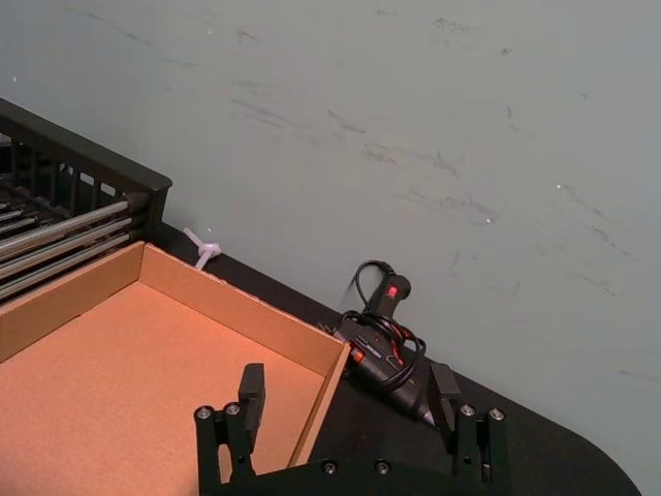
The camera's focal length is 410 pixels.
Report the depth value at point (277, 280). Approx. 45.8 cm.
How distant is point (107, 145) from point (277, 280)? Approx. 25.3 cm.
Depth of point (65, 460) from the viewer? Approx. 21.8 cm.
I need the actual distance from point (158, 235) to point (488, 29), not the on-screen one. Approx. 37.7 cm.
how far away is point (107, 145) from the camera in this shot Approx. 46.9 cm.
